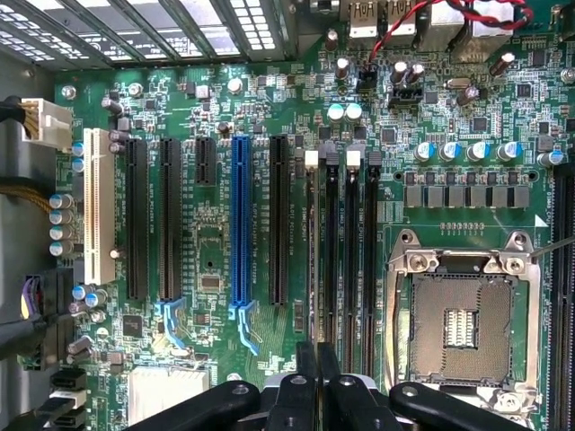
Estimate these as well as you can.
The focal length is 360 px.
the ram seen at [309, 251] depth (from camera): 19.0 cm
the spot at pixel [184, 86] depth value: 20.0 cm
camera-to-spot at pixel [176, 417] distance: 8.1 cm
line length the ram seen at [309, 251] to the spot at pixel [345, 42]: 11.4 cm
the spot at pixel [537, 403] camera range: 18.1 cm
